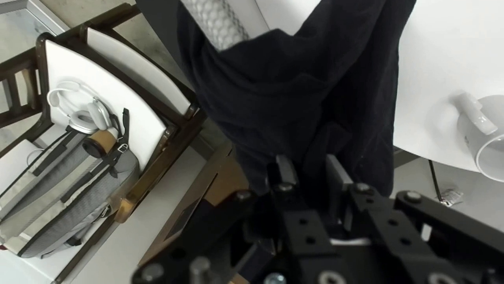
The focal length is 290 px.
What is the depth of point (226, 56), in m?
0.146
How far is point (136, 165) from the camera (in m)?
0.939
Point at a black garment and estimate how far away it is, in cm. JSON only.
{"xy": [296, 92], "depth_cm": 14.8}
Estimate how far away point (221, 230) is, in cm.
9.7
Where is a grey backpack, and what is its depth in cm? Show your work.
Pixel: (67, 191)
Opposite edges: (31, 163), (92, 224)
Span in pixels = √((92 - 31)² + (224 - 163)²) = 86 px
True span ≈ 26.2 cm
Depth = focal length × true span / span in pixels = 290 × 26.2 / 86 = 88.3 cm
